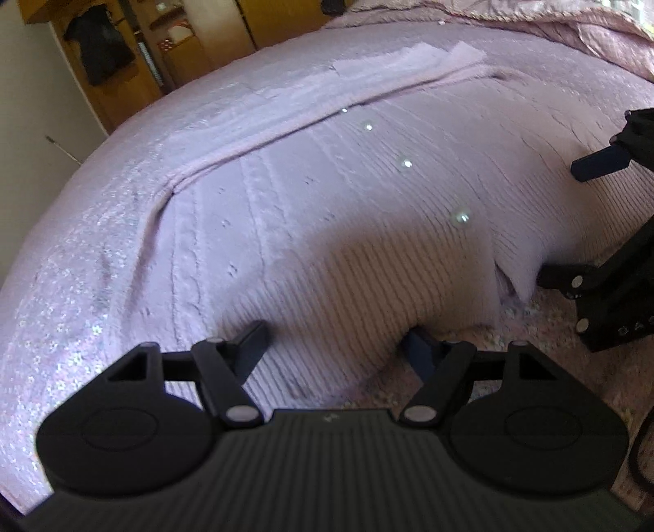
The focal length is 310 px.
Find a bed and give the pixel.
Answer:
(74,262)

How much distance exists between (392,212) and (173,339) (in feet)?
0.505

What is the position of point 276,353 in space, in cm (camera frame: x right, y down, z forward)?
(-2.7, 4.6, 14.4)

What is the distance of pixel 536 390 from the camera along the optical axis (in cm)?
6.0

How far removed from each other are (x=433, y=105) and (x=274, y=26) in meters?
2.944

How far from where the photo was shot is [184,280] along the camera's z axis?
0.194m

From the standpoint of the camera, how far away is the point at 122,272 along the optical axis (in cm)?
22.1

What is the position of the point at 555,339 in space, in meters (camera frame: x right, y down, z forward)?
(0.114, 0.040, 0.122)

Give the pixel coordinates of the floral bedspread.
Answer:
[61,311]

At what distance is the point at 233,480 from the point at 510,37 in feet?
2.767

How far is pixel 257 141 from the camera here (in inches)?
11.48

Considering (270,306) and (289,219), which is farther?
(289,219)

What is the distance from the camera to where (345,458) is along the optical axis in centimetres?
4.9

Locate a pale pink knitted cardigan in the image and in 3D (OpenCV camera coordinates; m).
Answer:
(327, 213), at (-0.003, -0.030, 0.192)

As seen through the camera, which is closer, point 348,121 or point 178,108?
point 348,121

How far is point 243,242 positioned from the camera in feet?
0.656

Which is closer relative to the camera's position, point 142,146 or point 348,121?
point 348,121

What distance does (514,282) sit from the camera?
5.62 inches

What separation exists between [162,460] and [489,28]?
1.000 m

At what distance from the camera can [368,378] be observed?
0.441ft
